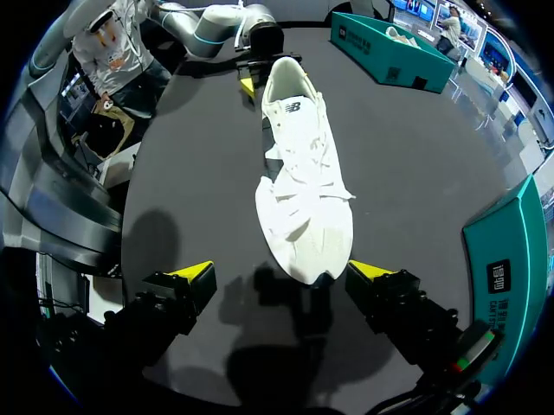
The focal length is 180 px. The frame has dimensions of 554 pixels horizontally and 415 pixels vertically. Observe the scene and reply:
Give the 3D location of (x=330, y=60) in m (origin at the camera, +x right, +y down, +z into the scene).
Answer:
(0.146, -0.412, 0.418)

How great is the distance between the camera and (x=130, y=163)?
598mm

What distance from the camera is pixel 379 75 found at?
348mm

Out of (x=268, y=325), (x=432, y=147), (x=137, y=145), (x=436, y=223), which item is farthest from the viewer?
(x=137, y=145)

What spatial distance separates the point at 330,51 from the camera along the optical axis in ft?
1.49

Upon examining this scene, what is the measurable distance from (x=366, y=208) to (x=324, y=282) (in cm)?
12.8

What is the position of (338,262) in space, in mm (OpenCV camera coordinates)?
(54, 59, 158)

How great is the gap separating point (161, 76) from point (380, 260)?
126.4 centimetres

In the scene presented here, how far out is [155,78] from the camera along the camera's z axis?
69.4 cm

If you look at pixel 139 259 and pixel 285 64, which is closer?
pixel 285 64

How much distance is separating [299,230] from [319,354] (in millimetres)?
166

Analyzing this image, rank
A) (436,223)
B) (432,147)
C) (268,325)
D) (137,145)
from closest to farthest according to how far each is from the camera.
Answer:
(268,325), (436,223), (432,147), (137,145)

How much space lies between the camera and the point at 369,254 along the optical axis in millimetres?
212

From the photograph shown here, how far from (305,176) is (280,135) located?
0.06 m

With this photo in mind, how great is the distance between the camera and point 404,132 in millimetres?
291

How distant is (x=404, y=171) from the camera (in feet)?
0.84

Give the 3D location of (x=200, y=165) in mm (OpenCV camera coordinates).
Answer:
(-136, -57, 285)

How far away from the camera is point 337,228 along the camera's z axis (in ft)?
0.54

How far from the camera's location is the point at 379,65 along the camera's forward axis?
1.074 feet

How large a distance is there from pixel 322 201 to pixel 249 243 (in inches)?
4.38

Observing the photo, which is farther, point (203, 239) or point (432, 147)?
point (432, 147)

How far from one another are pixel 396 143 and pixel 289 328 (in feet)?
1.13

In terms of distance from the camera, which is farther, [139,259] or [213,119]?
[213,119]
